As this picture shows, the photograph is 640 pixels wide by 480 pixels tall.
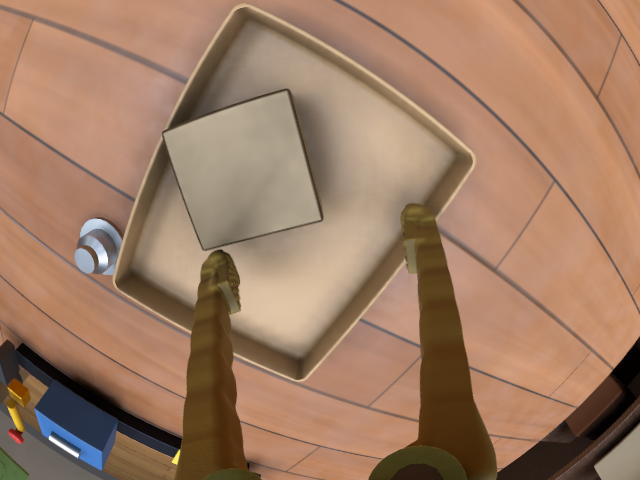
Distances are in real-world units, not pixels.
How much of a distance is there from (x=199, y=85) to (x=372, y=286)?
16.3 centimetres

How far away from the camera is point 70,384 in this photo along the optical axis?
0.840 feet

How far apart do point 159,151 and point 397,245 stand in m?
0.156

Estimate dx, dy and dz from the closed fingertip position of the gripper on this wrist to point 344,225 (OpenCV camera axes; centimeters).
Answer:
(1.7, -1.3, 2.2)

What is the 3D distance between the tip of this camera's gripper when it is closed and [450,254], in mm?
105

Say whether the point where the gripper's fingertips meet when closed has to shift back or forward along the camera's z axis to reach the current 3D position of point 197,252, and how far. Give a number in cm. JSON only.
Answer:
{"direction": "forward", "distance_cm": 2.6}

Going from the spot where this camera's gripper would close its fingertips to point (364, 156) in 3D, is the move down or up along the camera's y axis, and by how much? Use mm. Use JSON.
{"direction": "up", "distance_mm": 54}

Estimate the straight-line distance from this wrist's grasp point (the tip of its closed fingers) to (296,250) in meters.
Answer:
0.031

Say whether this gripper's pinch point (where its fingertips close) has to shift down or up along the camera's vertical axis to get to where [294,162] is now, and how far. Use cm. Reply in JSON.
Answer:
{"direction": "up", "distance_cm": 4.1}

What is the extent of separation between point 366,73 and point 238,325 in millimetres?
192

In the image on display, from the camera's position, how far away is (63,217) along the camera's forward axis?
0.623 feet

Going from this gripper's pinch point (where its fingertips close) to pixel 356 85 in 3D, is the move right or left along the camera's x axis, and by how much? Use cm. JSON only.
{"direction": "right", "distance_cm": 2.3}

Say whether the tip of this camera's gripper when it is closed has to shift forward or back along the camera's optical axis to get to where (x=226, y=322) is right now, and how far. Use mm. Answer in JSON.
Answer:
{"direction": "back", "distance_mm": 52}

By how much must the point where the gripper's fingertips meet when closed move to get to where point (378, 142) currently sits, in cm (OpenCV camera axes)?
(3.7, -6.2, 0.3)

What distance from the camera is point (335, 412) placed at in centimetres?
27.5

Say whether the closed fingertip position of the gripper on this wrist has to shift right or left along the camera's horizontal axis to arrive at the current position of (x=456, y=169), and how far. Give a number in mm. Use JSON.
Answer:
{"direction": "right", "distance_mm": 85}

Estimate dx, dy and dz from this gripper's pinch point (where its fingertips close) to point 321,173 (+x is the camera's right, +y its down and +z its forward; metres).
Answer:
(0.003, -0.044, 0.009)

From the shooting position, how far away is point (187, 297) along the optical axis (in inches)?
8.39

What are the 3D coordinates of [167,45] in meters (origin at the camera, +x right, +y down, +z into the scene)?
(-0.097, -0.124, 0.151)

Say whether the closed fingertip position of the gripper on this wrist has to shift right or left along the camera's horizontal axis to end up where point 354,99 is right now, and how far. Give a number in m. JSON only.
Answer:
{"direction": "right", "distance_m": 0.022}
